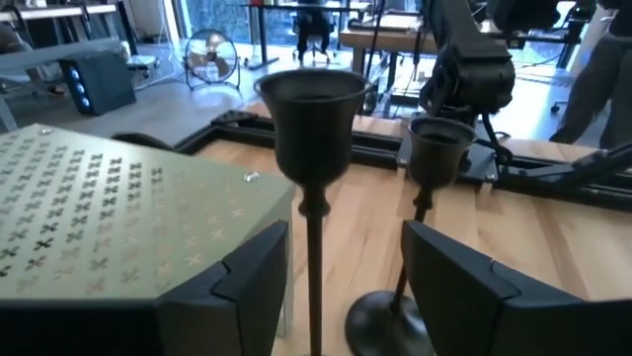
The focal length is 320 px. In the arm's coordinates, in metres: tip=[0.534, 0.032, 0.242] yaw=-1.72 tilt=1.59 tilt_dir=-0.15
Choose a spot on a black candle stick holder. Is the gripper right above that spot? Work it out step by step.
Black candle stick holder: at (311, 130)
Spot straight below the gripper: (347, 237)
Gap right in the image: about -0.013 m
Gap up in the image: about -0.009 m (as if seen from straight overhead; perspective puts the point's pixel above the landing spot)
Image right, in the arm's axes = (cos(yaw), sin(yaw)) = (cos(-1.72), sin(-1.72)) = (-0.149, -0.989)
Image up, in the arm's axes = (-sin(yaw), cos(yaw)) = (0.989, -0.149)
Move = gap right * image right + gap up * image up = -0.013 * (-0.149, -0.989) + (-0.009) * (0.989, -0.149) = (-0.007, 0.014) m
New position = tip + move = (0.534, 0.032) + (-0.007, 0.014) = (0.527, 0.046) m
Distance to move = sqrt((-0.007)^2 + 0.014^2) = 0.016 m
Lined up (within 0.02 m)? 0.016 < 0.02, so yes
